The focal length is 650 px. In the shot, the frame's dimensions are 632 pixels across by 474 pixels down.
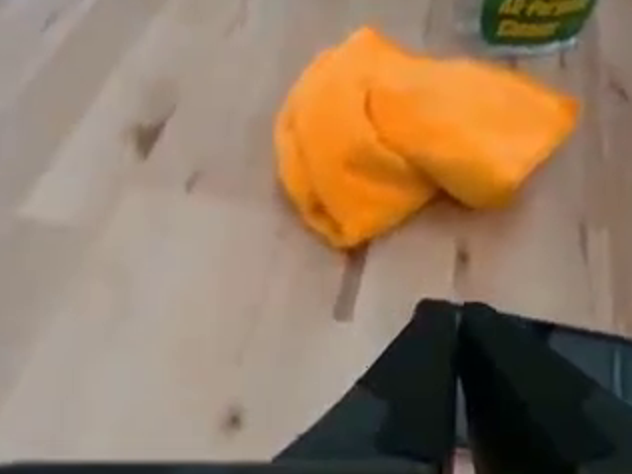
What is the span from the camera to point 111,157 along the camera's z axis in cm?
37.1

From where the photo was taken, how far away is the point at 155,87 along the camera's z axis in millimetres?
408

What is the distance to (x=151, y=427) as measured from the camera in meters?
0.282

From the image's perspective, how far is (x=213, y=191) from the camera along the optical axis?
362 millimetres

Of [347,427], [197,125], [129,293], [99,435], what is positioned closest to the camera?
[347,427]

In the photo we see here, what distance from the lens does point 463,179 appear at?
333 mm

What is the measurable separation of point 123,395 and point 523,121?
0.247m

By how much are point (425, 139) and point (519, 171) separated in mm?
53

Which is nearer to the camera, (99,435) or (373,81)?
(99,435)

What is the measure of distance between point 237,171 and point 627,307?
0.745ft

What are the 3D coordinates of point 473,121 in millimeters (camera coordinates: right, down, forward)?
(86, -63, 344)

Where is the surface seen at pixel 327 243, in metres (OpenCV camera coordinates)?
(0.007, 0.003, 0.345)

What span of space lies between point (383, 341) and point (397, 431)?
0.251 metres

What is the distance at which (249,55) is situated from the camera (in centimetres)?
43.2

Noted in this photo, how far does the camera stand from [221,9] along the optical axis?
0.460 meters

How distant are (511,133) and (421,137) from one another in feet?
0.175

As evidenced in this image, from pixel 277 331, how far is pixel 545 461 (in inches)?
10.02

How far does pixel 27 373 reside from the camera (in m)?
0.294

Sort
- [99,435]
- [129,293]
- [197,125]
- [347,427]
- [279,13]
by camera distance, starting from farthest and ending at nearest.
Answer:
[279,13]
[197,125]
[129,293]
[99,435]
[347,427]

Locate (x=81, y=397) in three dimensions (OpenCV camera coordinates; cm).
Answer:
(-9.7, 6.7, 28.9)

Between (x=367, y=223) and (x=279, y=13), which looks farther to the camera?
(x=279, y=13)

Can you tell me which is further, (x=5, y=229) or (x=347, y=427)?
(x=5, y=229)

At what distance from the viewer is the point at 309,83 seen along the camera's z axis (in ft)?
1.242
